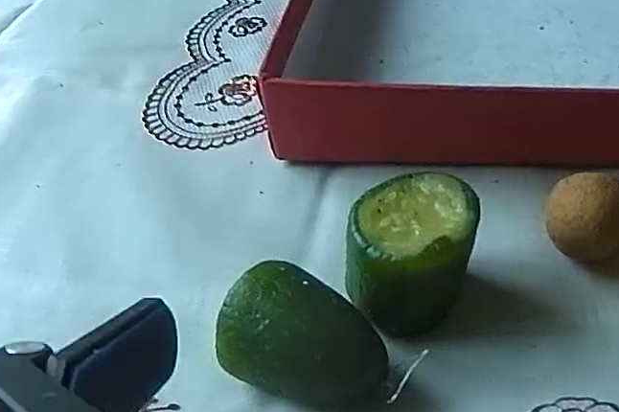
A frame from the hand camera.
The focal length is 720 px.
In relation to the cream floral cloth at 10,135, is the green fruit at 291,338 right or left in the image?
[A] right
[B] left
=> A
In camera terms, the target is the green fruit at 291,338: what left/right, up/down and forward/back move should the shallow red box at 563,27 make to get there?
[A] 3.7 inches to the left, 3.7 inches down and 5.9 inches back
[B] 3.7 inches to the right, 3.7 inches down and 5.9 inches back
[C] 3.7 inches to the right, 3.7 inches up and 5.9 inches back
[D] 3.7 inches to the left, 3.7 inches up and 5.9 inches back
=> A
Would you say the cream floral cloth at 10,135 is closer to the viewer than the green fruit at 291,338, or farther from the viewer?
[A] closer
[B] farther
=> B
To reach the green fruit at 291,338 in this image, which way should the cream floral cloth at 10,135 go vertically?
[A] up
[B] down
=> B
